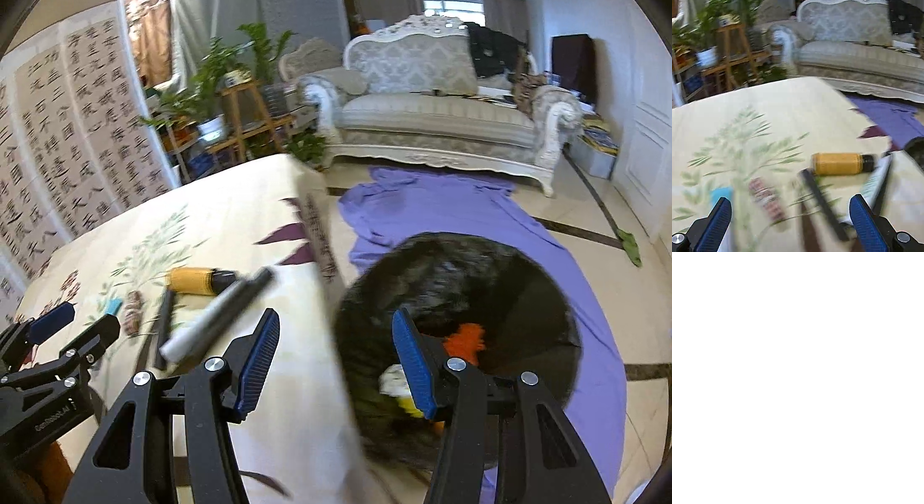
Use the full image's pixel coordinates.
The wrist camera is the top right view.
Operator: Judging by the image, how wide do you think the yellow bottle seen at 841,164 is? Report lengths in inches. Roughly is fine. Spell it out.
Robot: One inch
